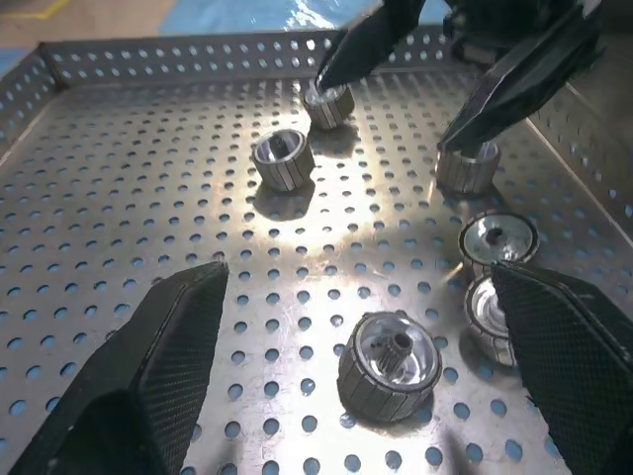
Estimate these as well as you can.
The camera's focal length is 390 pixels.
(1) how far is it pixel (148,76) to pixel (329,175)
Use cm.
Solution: I'd say 21.7 cm.
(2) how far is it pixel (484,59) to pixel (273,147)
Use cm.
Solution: I'd say 12.9 cm.
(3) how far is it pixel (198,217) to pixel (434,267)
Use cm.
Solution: I'd say 13.9 cm.
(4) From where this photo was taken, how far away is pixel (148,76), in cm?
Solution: 35.0 cm or so.
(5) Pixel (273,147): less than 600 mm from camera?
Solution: yes
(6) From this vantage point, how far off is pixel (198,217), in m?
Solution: The camera is 0.233 m from pixel (198,217).
